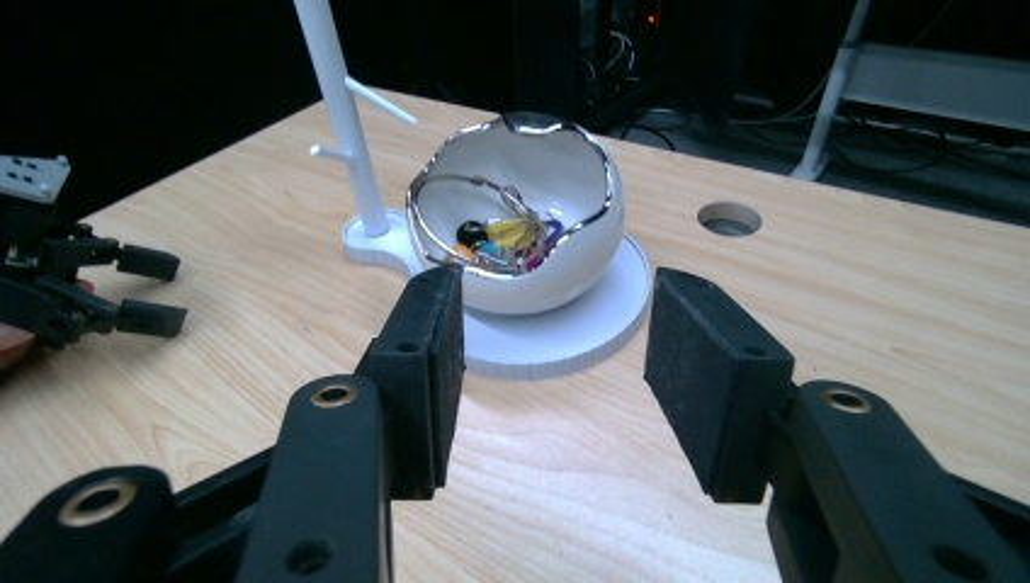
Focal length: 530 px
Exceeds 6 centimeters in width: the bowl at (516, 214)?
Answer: yes
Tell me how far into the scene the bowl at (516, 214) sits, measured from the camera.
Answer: Roughly 37.7 centimeters from the viewpoint.
